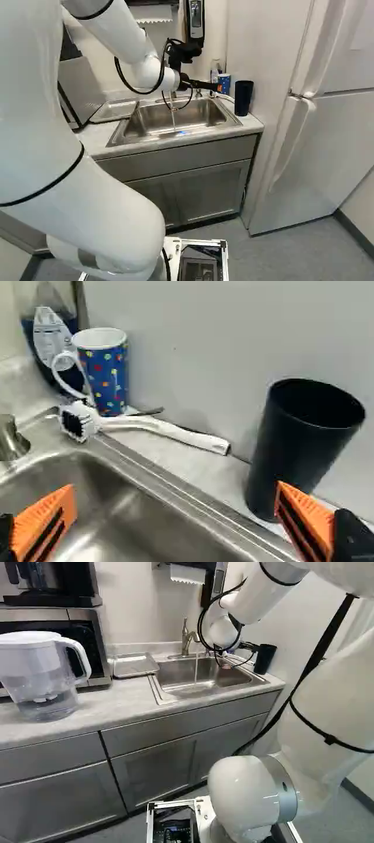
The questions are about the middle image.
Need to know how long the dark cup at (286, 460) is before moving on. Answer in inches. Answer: 6.8 inches
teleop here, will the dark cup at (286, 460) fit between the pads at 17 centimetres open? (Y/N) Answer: Y
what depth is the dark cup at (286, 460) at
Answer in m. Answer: 0.253 metres
